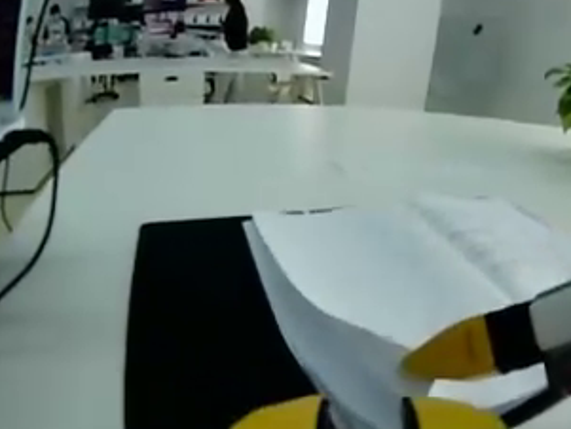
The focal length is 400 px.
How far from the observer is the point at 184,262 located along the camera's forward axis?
1.155 ft

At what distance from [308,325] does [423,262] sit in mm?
136

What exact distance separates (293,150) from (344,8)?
2.601 meters

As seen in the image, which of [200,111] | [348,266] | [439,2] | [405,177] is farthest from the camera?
[439,2]

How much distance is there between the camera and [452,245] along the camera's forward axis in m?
0.374

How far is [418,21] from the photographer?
8.997 feet

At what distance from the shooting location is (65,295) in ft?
0.974

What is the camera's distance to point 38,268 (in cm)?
32.6

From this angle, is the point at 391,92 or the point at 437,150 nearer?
the point at 437,150

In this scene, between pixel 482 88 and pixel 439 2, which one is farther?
pixel 482 88

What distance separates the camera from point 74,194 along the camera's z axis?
0.481m

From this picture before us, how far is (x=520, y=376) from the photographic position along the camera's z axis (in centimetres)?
21.5

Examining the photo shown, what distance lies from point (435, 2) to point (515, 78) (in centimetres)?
92.4

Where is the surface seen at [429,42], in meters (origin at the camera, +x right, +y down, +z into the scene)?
(1.105, -1.392, 2.841)

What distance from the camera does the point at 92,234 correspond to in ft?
1.283

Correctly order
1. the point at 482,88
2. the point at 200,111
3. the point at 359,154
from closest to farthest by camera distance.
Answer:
the point at 359,154
the point at 200,111
the point at 482,88

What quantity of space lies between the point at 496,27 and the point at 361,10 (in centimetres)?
134.4

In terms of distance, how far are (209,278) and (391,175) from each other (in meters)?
0.368

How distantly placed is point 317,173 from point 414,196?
0.479ft

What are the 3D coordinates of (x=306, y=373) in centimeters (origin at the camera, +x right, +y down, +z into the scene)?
(1.0, 9.9, 23.8)

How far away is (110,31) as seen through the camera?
4.886 meters

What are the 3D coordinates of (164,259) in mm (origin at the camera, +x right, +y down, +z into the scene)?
(-113, 40, 356)
